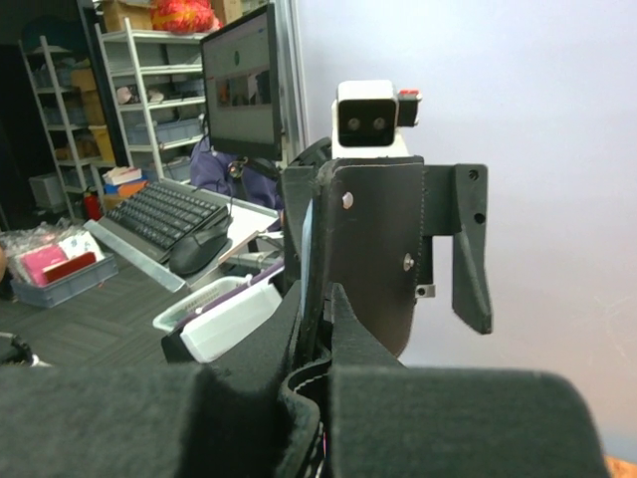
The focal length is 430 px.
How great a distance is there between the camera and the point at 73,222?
12.327 feet

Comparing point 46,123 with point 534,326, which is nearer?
point 534,326

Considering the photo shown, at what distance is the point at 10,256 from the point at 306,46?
10.750 ft

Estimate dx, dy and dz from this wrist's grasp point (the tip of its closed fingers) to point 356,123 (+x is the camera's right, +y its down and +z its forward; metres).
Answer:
(0.026, -0.099, 0.148)

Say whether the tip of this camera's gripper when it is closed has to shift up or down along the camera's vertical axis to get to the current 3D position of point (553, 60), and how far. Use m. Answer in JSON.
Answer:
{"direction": "up", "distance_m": 0.251}

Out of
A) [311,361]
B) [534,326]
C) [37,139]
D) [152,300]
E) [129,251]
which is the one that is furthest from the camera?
[37,139]

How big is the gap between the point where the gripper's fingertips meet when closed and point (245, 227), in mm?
541

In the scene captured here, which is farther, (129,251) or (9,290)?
(9,290)

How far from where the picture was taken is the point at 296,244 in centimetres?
27.9

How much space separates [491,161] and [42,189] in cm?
454.3

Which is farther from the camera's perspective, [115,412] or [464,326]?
[464,326]

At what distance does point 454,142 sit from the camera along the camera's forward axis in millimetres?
637

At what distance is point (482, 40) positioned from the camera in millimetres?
573

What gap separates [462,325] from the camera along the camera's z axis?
734mm

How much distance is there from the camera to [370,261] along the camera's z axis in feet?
0.49

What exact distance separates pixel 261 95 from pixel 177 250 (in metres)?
0.25

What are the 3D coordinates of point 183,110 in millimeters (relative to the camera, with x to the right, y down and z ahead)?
(-1329, -1277, 4279)

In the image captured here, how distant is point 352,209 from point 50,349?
2.96m

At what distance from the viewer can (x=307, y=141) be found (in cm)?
75.7

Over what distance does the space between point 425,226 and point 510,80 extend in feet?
1.29

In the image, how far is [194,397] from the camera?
34 millimetres

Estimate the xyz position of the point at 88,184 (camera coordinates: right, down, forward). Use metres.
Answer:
(-2.266, -0.536, 4.297)

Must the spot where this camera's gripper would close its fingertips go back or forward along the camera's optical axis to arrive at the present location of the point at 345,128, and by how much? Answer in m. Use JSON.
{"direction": "forward", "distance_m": 0.151}

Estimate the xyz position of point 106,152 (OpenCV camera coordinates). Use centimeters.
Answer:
(-204.8, -83.7, 422.4)

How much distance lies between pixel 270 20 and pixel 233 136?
22.1cm

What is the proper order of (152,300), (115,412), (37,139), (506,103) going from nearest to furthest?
(115,412), (506,103), (152,300), (37,139)

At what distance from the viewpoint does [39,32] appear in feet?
12.93
